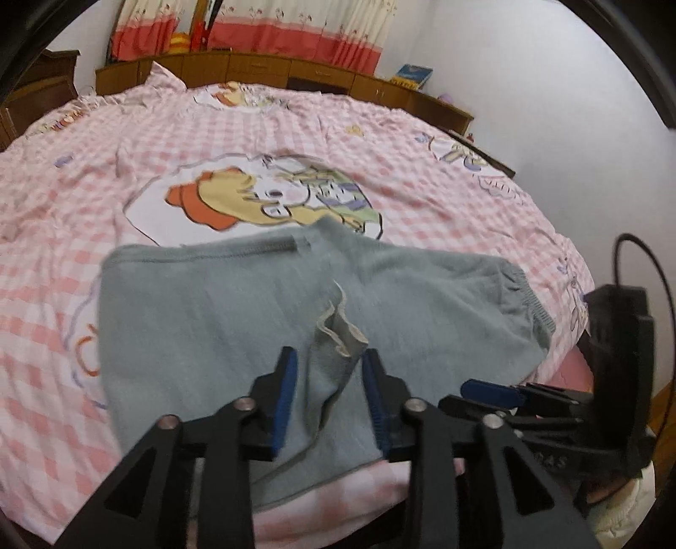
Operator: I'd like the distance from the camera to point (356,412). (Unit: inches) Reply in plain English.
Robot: Roughly 6.3 inches from the viewpoint.
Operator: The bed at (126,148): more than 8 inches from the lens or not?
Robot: Yes.
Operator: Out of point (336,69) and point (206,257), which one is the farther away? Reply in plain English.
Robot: Point (336,69) is deeper.
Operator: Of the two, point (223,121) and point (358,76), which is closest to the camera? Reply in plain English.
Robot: Point (223,121) is the nearer one.
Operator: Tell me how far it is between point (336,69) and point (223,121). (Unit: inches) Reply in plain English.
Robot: Looks like 82.0 inches.
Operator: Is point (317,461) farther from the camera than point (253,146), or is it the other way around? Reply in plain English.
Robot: Point (253,146), I'd say.
